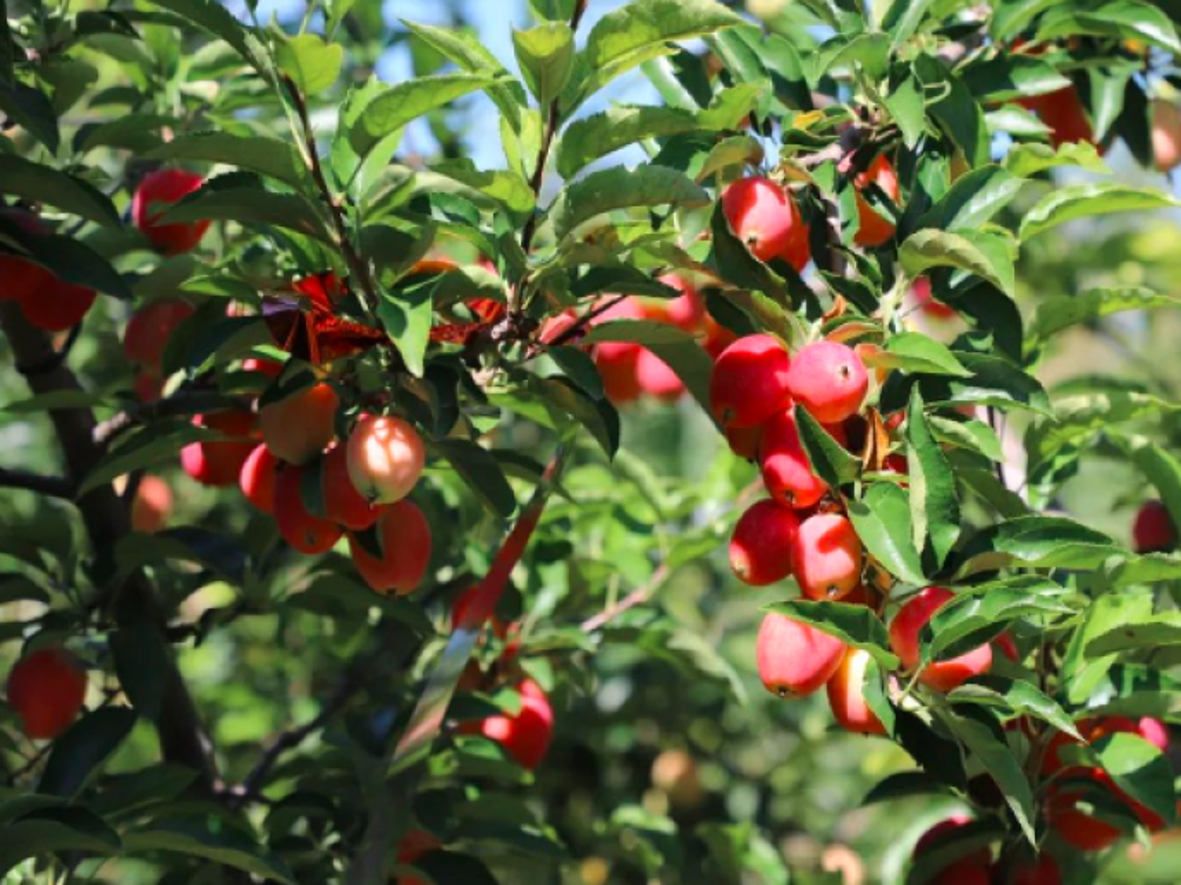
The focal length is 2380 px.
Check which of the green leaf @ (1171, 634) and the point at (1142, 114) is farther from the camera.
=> point at (1142, 114)
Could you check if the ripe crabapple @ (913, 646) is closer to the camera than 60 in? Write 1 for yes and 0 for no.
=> 1
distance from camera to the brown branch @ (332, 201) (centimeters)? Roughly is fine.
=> 86
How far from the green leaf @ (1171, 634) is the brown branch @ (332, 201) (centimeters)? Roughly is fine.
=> 35
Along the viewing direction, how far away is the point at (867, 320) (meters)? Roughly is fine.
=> 0.89
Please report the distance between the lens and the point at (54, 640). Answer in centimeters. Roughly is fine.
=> 106
